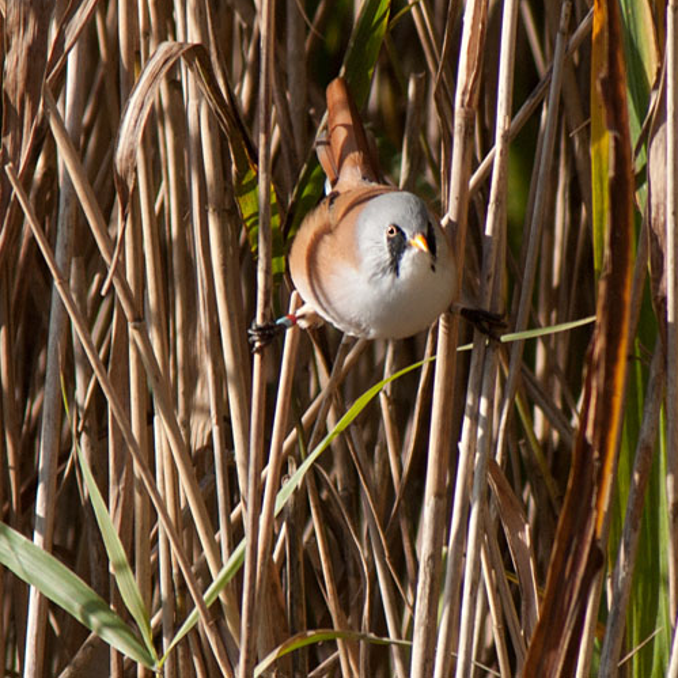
how far away is the bird located at (367, 243) from the green grass blade located at (21, 557)
Answer in a sentence.

That's roughly 17.3 centimeters.

How wide does the hand have to open to take the bird? Tell me briefly.

About 6.0 centimeters, judging by the image.

The green grass blade located at (21, 557) is how far from the camera? Answer in a sentence.

Its depth is about 59.7 centimeters.

